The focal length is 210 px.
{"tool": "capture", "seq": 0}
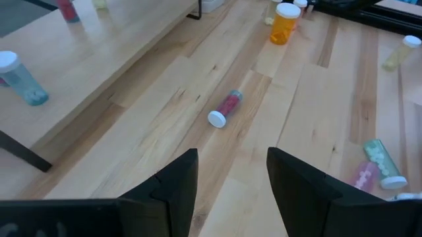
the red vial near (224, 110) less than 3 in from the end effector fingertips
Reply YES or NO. NO
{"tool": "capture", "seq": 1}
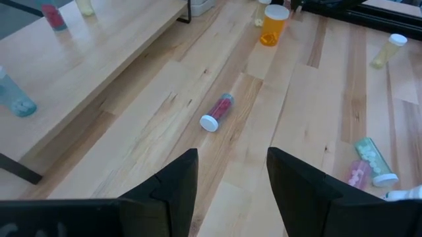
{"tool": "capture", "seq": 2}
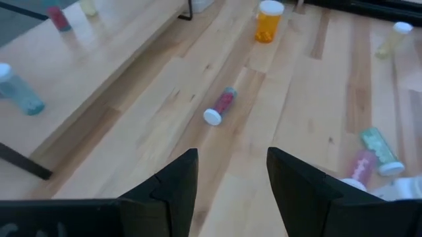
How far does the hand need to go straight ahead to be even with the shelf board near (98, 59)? 9.4 in
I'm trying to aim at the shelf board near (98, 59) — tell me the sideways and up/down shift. 7.3 in left, 1.3 in up
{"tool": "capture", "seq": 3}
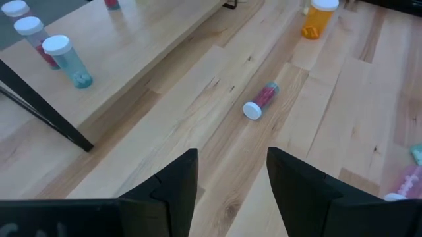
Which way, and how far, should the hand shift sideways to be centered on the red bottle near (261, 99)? 2.3 in right
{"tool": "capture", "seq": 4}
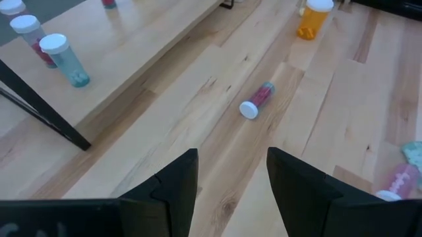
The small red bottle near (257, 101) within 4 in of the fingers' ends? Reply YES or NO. NO
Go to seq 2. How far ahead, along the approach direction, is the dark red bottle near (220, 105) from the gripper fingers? 8.2 in
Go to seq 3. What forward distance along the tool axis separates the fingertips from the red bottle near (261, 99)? 7.9 in
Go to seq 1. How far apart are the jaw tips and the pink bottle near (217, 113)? 8.0 in
